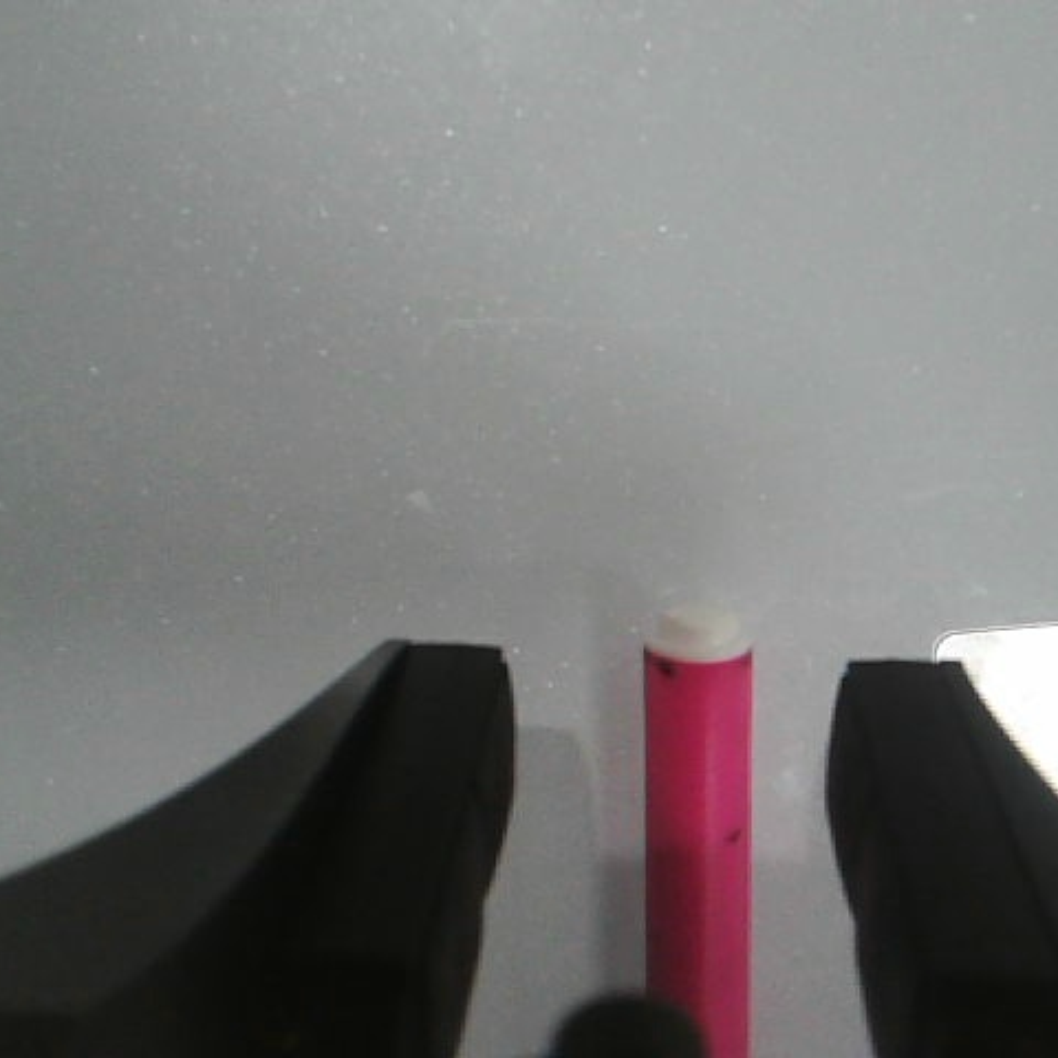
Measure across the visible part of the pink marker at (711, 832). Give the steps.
True size ≈ 1.5 cm
Endpoints: (646, 832), (750, 832)
Size in pixels = 750 − 646 = 104 px
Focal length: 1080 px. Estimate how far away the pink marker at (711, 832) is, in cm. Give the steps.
Depth = focal length × true size ÷ size in pixels = 1080 × 1.5 ÷ 104 = 15.6 cm
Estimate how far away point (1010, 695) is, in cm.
17.0
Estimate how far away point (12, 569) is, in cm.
15.5
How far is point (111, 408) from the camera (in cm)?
15.4
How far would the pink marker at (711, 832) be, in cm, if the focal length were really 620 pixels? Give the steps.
Depth = focal length × true size ÷ size in pixels = 620 × 1.5 ÷ 104 = 8.9 cm
